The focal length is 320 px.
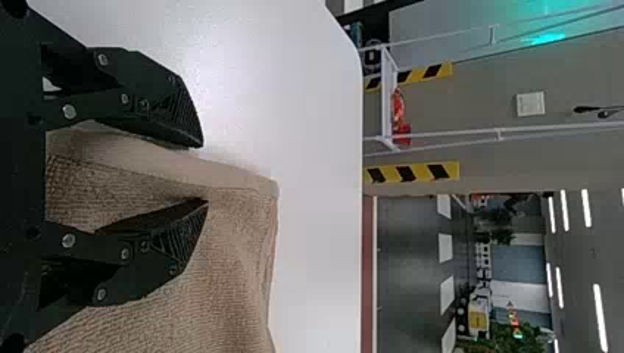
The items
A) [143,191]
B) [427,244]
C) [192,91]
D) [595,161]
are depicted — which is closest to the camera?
[143,191]

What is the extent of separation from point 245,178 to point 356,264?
252 mm

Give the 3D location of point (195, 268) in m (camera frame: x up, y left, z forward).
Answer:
(-0.057, 0.072, 0.194)

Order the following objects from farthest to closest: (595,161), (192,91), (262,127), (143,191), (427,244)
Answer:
(427,244), (595,161), (262,127), (192,91), (143,191)

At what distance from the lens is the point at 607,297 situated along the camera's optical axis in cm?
592.7

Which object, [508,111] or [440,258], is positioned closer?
[508,111]

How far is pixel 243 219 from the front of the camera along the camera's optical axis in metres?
0.225

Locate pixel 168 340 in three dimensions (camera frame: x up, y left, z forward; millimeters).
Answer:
(-93, 81, 177)

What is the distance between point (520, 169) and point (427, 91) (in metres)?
0.688

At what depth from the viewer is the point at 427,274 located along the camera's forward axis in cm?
497.5

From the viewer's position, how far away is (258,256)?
241mm

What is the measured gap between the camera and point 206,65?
0.223m

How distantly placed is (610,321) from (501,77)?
688.3 cm

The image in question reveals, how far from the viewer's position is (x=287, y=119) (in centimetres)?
30.4

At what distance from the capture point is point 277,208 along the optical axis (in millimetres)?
282

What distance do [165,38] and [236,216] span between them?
0.122 meters

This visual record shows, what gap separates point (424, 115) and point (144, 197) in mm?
1982

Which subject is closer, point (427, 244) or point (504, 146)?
point (504, 146)

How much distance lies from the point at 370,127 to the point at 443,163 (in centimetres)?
52.2

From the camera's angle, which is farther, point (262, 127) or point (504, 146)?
point (504, 146)

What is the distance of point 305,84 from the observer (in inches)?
13.18

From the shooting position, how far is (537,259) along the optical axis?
40.125 feet

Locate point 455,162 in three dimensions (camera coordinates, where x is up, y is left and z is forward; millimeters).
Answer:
(72, -817, 1813)
